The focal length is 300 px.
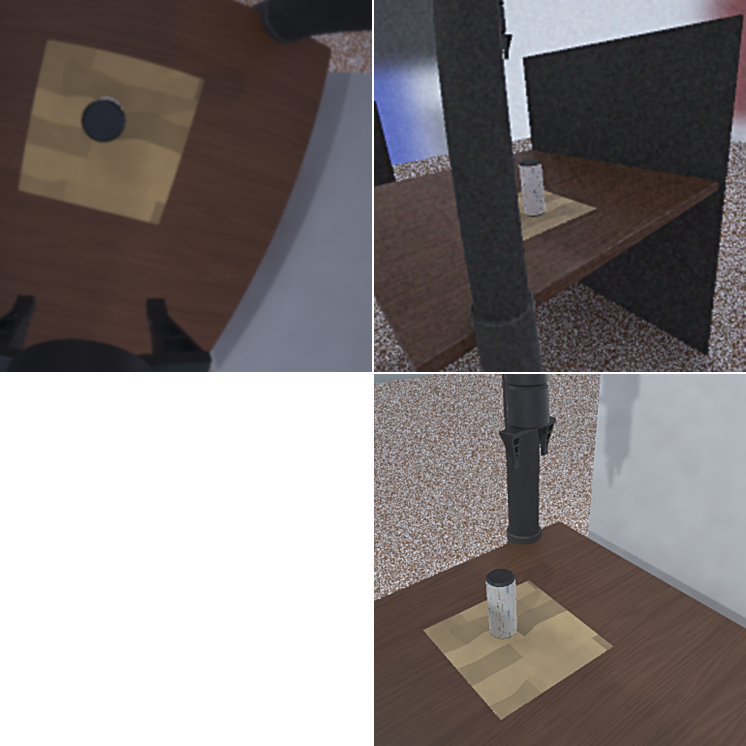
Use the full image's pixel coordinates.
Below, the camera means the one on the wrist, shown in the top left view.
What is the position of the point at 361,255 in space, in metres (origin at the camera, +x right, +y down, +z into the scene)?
(0.351, 0.120, 0.517)

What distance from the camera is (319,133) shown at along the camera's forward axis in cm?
72.4

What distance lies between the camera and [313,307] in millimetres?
593

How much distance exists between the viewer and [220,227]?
1.872 feet

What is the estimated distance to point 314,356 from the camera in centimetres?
52.9

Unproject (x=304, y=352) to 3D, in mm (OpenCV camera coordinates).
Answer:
(283, 342, 561)

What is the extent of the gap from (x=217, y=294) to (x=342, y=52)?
4.133ft

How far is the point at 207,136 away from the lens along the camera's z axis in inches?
20.10

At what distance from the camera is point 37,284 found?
52.7 cm

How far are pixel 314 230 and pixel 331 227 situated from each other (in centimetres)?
5.8

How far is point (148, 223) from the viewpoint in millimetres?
536

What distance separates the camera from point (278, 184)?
1.867 feet
